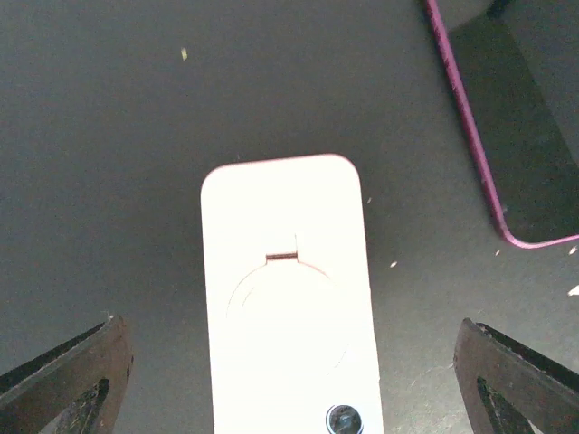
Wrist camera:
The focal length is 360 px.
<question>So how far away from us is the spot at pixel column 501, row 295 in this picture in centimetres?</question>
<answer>15.9 centimeters</answer>
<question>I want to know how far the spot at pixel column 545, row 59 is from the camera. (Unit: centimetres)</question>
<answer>16.4 centimeters</answer>
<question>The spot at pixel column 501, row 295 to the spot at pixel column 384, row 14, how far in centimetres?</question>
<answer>14.6 centimeters</answer>
